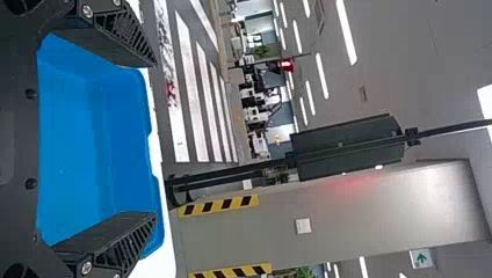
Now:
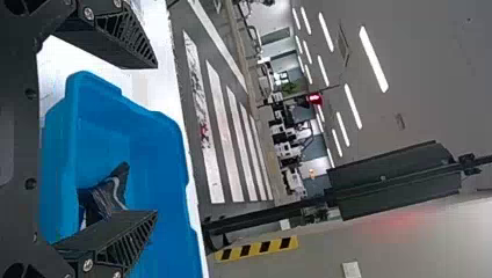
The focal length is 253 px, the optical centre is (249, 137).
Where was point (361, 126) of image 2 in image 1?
[327, 96]
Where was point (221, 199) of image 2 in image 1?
[185, 158]
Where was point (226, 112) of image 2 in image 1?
[195, 71]
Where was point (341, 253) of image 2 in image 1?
[296, 210]
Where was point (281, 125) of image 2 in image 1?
[251, 89]
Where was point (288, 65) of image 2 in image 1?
[263, 27]
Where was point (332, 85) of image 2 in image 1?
[304, 52]
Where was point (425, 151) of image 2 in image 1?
[379, 122]
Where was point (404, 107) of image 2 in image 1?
[368, 80]
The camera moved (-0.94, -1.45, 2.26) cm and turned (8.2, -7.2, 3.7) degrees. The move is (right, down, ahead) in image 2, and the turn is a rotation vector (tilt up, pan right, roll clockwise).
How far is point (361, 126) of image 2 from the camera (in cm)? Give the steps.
Same point in image 1: (327, 96)
Lens distortion: small
Corrected for the turn = (327, 96) rotated by (-8.2, 7.2, -3.7) degrees = (360, 125)
Disparity in x = 360 - 361 = -1 px, too small to triangulate
Estimated depth: about 640.8 cm
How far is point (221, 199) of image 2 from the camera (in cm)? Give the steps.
Same point in image 1: (185, 158)
Lens distortion: small
Corrected for the turn = (185, 158) rotated by (-8.2, 7.2, -3.7) degrees = (220, 197)
Disparity in y = 197 - 199 = -2 px, too small to triangulate
Estimated depth: about 294.0 cm
